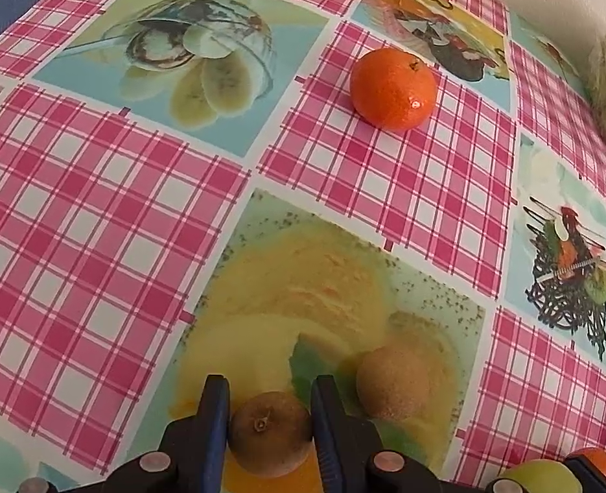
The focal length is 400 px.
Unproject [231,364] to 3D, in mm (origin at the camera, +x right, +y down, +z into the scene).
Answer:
(-24, 39, 127)

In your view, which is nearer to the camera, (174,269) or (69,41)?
(174,269)

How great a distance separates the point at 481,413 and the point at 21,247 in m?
0.20

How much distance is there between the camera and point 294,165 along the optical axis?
0.16 m

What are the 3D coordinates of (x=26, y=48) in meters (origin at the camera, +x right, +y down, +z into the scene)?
(-0.139, -0.108, 0.151)

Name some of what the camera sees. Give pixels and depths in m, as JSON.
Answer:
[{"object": "brown kiwi", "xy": [270, 441], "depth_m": 0.101}, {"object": "mandarin", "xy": [392, 86], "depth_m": 0.157}, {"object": "checked tabletop", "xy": [60, 255], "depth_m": 0.124}]

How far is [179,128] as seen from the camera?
0.506 feet

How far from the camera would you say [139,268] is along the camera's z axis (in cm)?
13.0

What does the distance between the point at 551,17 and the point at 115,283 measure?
445 mm

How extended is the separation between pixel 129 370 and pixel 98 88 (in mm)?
123

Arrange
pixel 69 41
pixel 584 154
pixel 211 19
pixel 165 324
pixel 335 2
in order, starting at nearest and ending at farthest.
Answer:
pixel 165 324 → pixel 69 41 → pixel 211 19 → pixel 335 2 → pixel 584 154

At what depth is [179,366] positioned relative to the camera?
0.12m

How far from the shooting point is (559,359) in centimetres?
16.8

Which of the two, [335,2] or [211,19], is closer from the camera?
[211,19]

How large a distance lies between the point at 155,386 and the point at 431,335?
0.11 metres

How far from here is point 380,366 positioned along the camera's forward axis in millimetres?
123

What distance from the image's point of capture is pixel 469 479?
0.13 meters

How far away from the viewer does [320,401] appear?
4.04 inches
